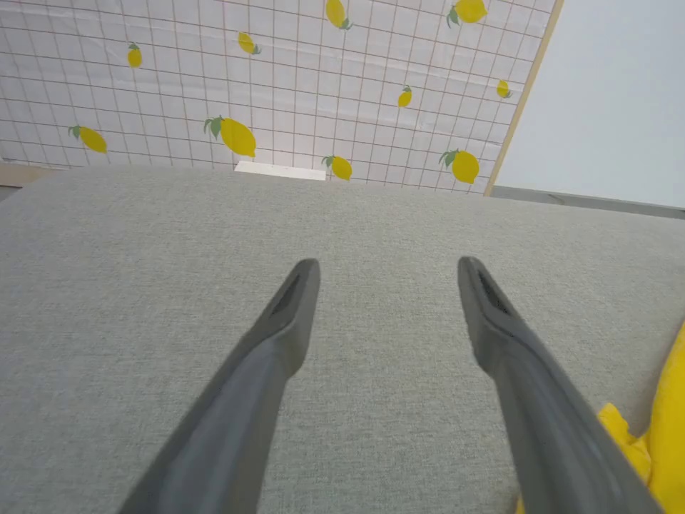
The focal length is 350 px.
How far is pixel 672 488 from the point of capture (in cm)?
14.9

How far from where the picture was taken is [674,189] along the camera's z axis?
1.190m

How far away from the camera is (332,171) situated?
36.58 inches

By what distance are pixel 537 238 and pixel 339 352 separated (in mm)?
261

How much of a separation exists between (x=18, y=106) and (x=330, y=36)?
72.6 centimetres

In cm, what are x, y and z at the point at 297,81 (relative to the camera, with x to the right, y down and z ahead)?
(-10.3, -40.2, 78.9)

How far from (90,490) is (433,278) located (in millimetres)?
232

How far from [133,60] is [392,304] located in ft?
2.747

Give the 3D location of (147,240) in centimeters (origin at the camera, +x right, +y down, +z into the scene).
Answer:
(-15.3, -1.4, 28.5)

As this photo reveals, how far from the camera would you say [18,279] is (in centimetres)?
24.5

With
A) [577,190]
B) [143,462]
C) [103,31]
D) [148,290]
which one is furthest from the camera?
[577,190]

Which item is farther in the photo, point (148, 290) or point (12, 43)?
point (12, 43)

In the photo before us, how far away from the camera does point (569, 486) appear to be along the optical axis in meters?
0.050

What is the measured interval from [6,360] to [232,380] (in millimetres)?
206

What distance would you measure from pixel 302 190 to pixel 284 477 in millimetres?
288

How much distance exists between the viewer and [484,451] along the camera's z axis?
17.7 centimetres

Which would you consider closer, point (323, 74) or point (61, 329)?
point (61, 329)

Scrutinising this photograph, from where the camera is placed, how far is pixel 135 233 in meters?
0.292

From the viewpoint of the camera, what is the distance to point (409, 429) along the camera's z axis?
0.183 meters

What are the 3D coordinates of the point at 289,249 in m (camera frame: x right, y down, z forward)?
(-0.043, -0.007, 0.288)

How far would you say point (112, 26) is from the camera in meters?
0.715

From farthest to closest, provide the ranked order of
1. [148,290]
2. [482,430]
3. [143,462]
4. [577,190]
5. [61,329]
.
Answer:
[577,190]
[148,290]
[61,329]
[482,430]
[143,462]

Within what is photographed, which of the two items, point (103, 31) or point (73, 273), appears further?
point (103, 31)
